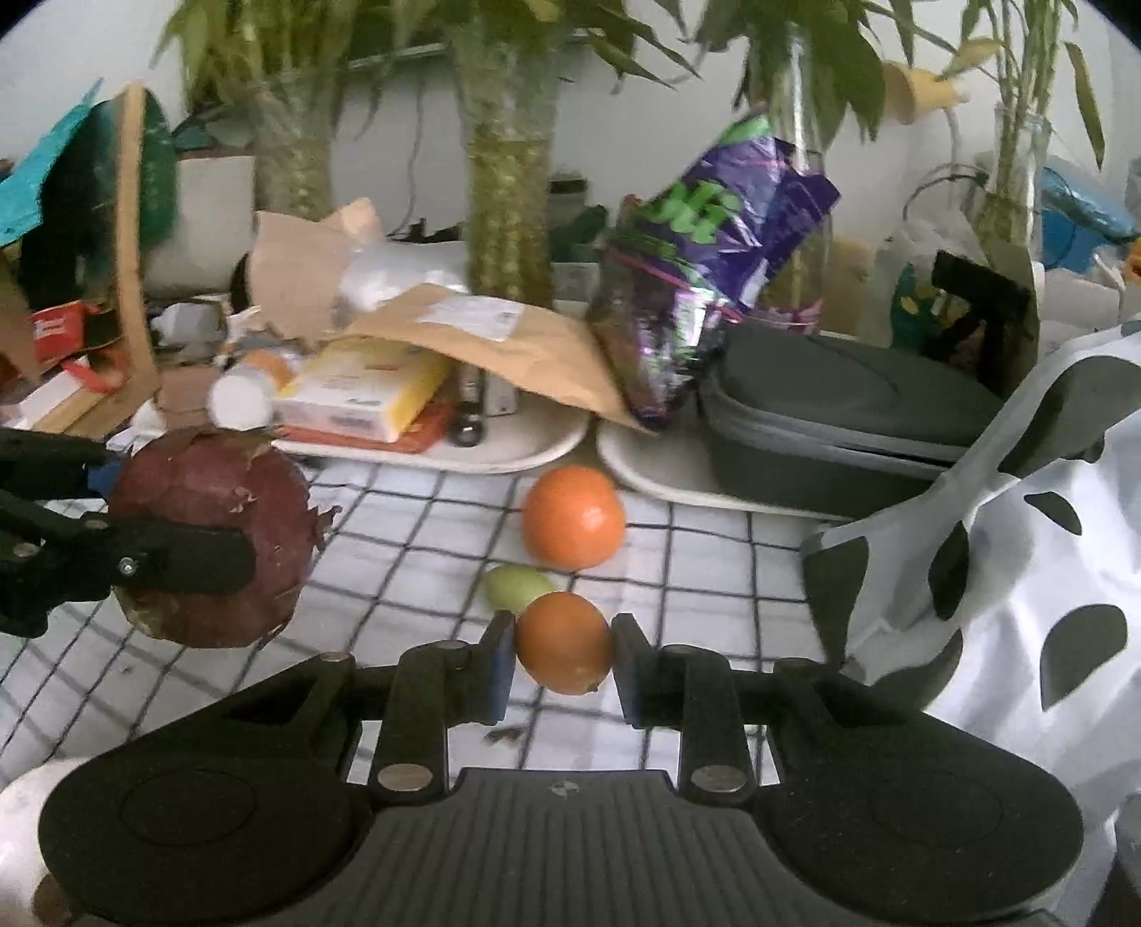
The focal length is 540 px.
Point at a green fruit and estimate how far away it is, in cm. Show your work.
Position in the image: (513, 587)
Endpoints: (489, 602), (537, 571)
Size in pixels = sqrt((537 - 489)^2 + (602 - 571)^2) = 57 px
True size: about 2.6 cm
Depth = focal length * true size / size in pixels = 540 * 2.6 / 57 = 24.6 cm
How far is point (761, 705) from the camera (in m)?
0.084
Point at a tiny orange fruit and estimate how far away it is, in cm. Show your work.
Position in the image: (572, 513)
Endpoints: (574, 465), (574, 571)
Size in pixels = 571 - 465 = 106 px
True size: about 5.0 cm
Depth = focal length * true size / size in pixels = 540 * 5.0 / 106 = 25.5 cm
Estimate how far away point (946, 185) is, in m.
0.597
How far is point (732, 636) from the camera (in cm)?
23.4
